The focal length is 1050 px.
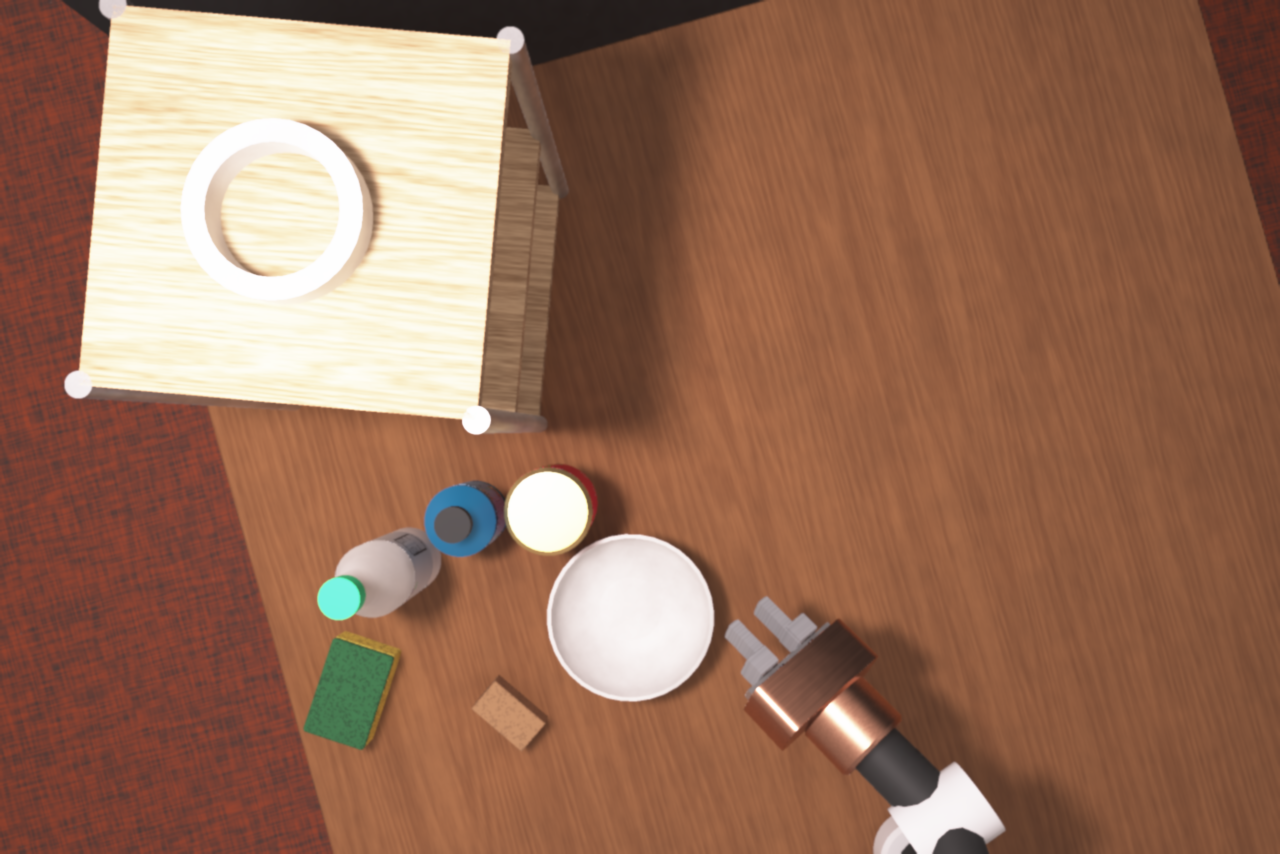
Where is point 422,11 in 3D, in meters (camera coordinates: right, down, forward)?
(-0.242, -0.462, 1.169)

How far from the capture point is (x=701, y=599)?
3.133 ft

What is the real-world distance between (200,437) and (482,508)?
105.1 centimetres

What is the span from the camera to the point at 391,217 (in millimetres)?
608

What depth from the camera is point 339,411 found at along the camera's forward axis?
98.7 cm

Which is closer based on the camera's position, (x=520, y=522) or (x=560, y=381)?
(x=520, y=522)

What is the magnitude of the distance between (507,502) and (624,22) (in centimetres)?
76.6

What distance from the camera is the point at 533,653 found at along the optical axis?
0.987 metres

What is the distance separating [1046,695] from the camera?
0.987m

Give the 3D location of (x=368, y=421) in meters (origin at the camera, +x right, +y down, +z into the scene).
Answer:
(-0.255, -0.005, 0.987)

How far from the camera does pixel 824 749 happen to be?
803 millimetres

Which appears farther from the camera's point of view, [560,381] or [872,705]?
[560,381]

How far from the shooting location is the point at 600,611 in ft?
3.224

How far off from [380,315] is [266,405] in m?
0.338

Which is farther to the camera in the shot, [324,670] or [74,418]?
[74,418]

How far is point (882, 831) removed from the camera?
0.973 m

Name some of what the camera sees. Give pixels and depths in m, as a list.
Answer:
- bowl (630,617): 0.983 m
- box (510,713): 0.959 m

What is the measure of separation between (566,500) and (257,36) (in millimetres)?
425
